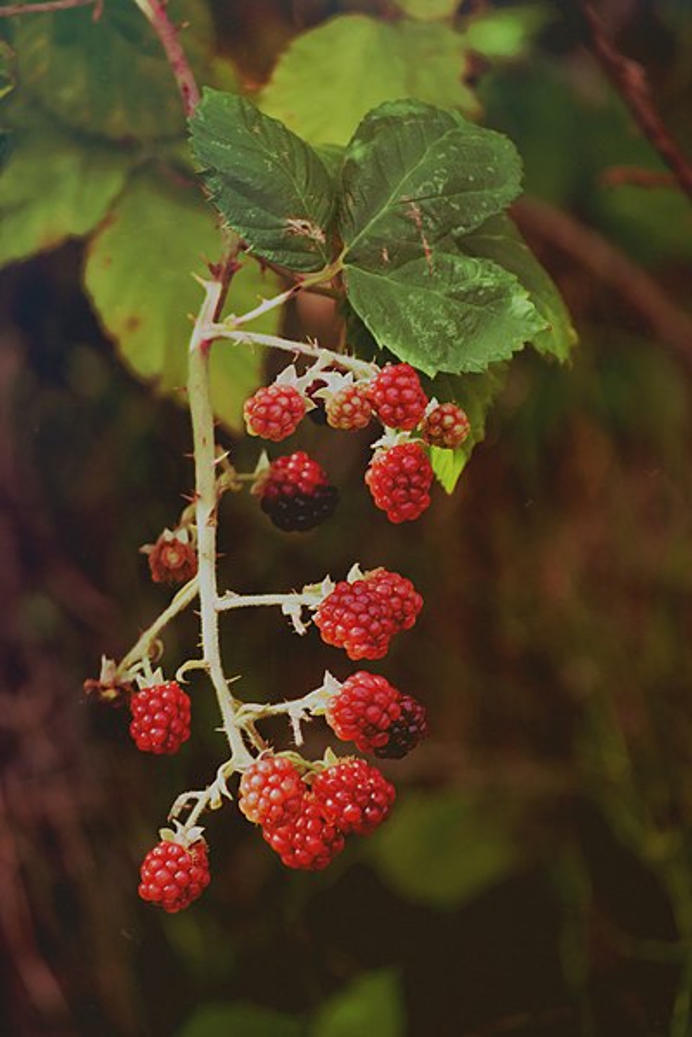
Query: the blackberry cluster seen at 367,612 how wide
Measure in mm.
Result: 16 mm
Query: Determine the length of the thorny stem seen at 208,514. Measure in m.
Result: 0.104 m
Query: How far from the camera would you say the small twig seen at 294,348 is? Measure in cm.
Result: 41.2 cm
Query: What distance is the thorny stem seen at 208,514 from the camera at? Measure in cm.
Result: 42.2 cm
